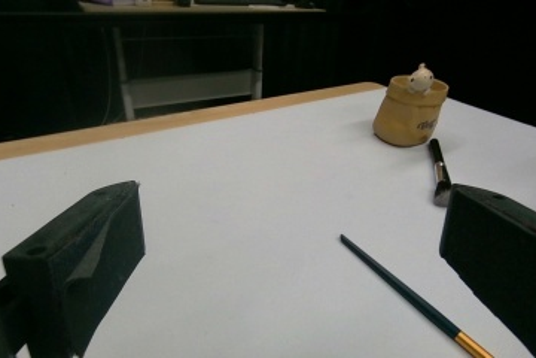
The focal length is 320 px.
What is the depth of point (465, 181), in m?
0.378
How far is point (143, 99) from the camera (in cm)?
169.0
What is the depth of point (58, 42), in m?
1.433
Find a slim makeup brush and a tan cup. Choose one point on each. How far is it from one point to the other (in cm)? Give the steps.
Slim makeup brush: at (442, 182), depth ≈ 34.7 cm
Tan cup: at (405, 120), depth ≈ 42.0 cm
Offset across the image ≈ 8.1 cm
Depth offset = 42.0 − 34.7 = 7.3 cm
Straight-line distance = √(offset across the image² + depth offset²) = √(8.1² + 7.3²) = 10.9 cm
